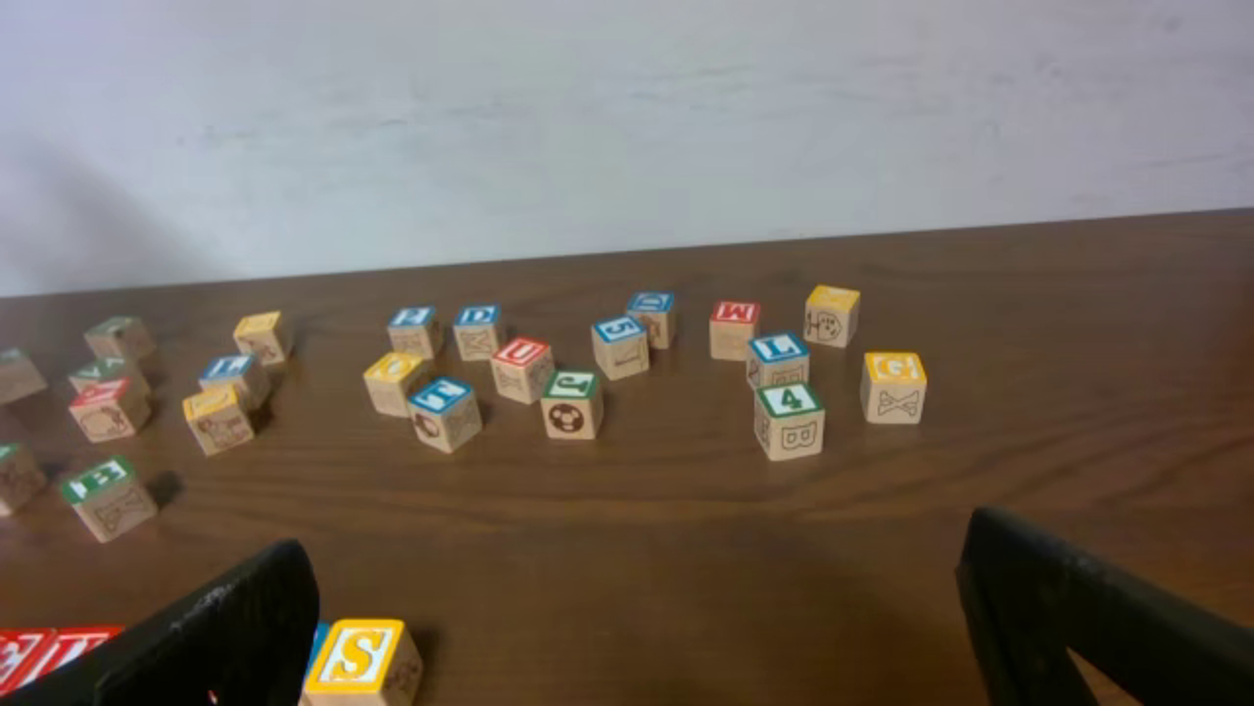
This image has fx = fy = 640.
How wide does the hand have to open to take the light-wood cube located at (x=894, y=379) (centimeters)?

3.4

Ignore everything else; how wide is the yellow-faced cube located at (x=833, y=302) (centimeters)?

3.3

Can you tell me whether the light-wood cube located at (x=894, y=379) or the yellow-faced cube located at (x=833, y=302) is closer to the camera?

light-wood cube

